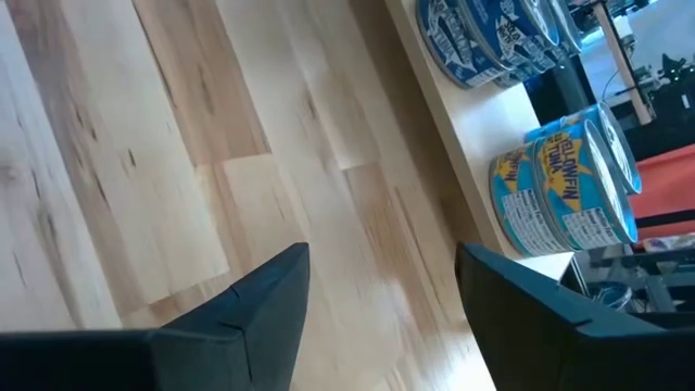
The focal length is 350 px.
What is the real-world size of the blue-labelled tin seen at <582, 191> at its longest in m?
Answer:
0.076 meters
